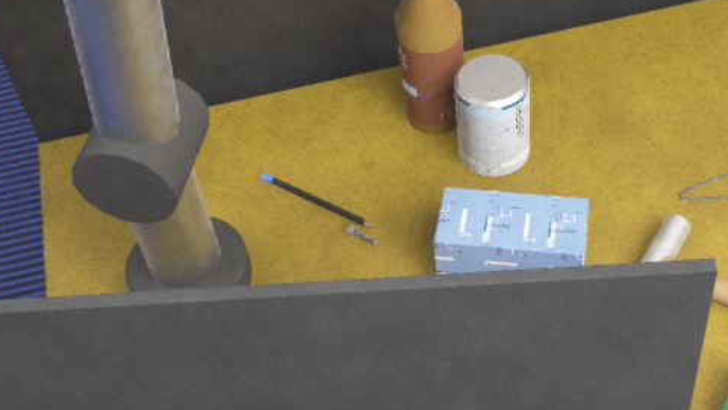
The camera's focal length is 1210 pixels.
Measured from the camera, the spot at (637, 397) is 2.2 feet away.
In this image, the depth of the box at (509, 232) is roughly 3.6 feet.
The camera is separated from the pencil at (317, 200) by 4.1 feet.
Comparing the bottle at (429, 49) with the spot at (469, 32), the nearer to the camera is the bottle at (429, 49).
The box at (509, 232) and the spot at (463, 141) are 0.5 feet apart.
From where the picture was taken, the spot at (463, 141) is about 4.0 feet away.
In this image, the depth of the spot at (553, 12) is roughly 4.6 feet.
The range from the camera to the spot at (283, 11) is 4.4 feet.
